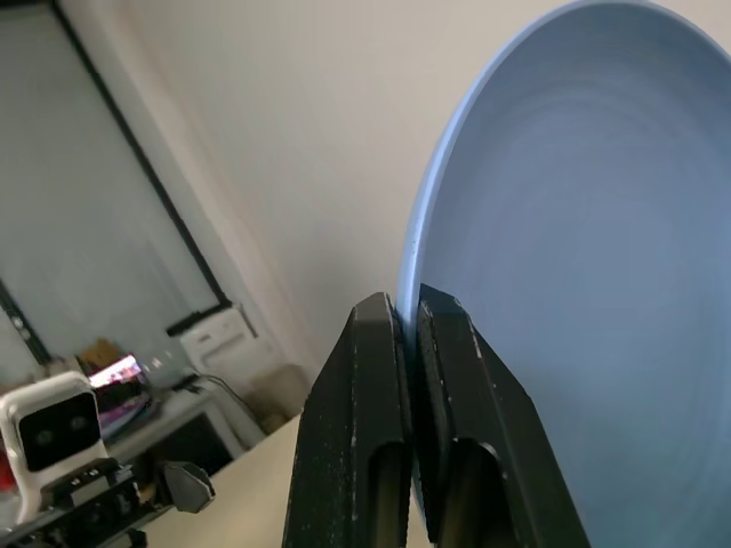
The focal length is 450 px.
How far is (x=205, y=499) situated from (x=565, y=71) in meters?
0.258

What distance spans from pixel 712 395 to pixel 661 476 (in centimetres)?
3.8

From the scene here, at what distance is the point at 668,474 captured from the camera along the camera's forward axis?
0.503 ft

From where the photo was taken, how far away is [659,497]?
149 mm

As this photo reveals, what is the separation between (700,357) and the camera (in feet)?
0.539

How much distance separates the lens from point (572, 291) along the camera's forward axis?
0.453 ft

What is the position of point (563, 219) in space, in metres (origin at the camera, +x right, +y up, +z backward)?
(0.063, 0.016, -0.137)

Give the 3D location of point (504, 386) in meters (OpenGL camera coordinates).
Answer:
(0.022, -0.017, -0.068)

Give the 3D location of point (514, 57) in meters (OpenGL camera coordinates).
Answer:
(0.038, 0.053, -0.109)

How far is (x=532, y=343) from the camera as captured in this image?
5.08 inches

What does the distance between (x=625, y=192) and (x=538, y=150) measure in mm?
43

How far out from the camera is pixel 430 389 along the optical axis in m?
0.070

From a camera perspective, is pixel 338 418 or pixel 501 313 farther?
pixel 501 313

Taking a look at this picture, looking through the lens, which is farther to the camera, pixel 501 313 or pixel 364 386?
pixel 501 313

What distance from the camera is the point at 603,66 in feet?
0.437

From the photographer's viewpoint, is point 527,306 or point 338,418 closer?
point 338,418

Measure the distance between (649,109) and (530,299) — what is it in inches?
3.19

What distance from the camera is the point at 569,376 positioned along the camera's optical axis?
0.137 metres

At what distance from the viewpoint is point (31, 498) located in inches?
9.92

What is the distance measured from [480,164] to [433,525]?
85 mm

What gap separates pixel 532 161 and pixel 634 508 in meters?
0.117
